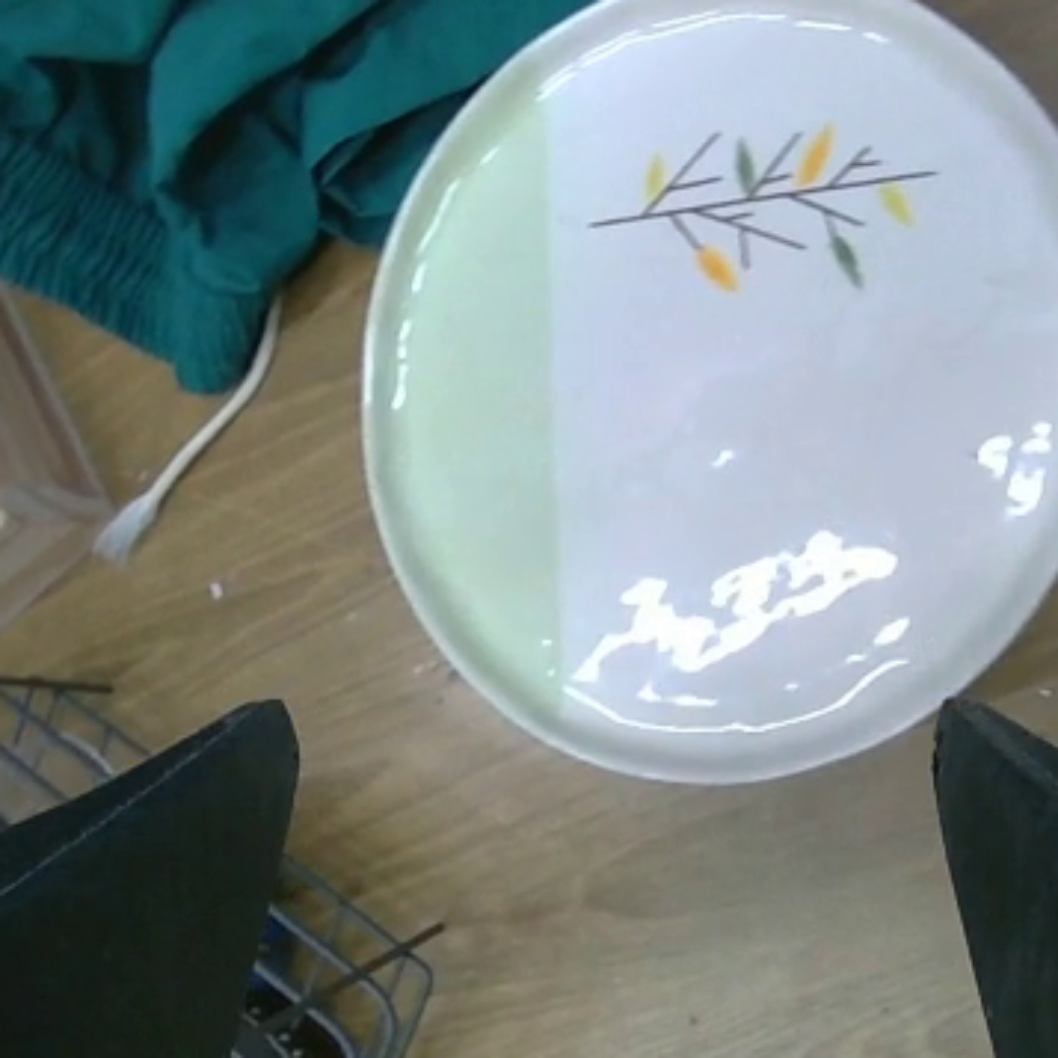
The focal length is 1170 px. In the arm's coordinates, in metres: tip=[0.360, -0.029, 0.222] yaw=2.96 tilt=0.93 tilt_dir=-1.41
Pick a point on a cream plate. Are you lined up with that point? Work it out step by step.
Cream plate: pixel (745, 318)
Going straight down, the gripper lands at: (884, 643)
Gap right in the picture ≈ -0.037 m
Gap up in the picture ≈ 0.083 m
Picture right, in the arm's axes = (cos(yaw), sin(yaw)) = (cos(2.96), sin(2.96)) = (-0.984, 0.181)
Picture up, in the arm's axes = (-sin(yaw), cos(yaw)) = (-0.181, -0.984)
Move = gap right × picture right + gap up × picture up = -0.037 × (-0.984, 0.181) + 0.083 × (-0.181, -0.984) = (0.021, -0.088) m
Target = tip + move = (0.360, -0.029) + (0.021, -0.088) = (0.381, -0.117) m
Distance to move = √(0.021² + (-0.088)²) = 0.090 m
Lined up (within 0.02 m)? 0.090 ≥ 0.02, so no
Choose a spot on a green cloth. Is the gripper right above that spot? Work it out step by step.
Green cloth: pixel (164, 72)
Going straight down, the gripper lands at: (884, 643)
Gap right in the picture ≈ -0.218 m
Gap up in the picture ≈ 0.173 m
Picture right, in the arm's axes = (cos(yaw), sin(yaw)) = (cos(2.96), sin(2.96)) = (-0.984, 0.181)
Picture up, in the arm's axes = (-sin(yaw), cos(yaw)) = (-0.181, -0.984)
Move = gap right × picture right + gap up × picture up = -0.218 × (-0.984, 0.181) + 0.173 × (-0.181, -0.984) = (0.183, -0.210) m
Target = tip + move = (0.360, -0.029) + (0.183, -0.210) = (0.543, -0.239) m
Distance to move = √(0.183² + (-0.210)²) = 0.279 m
Lined up (within 0.02 m)? 0.279 ≥ 0.02, so no
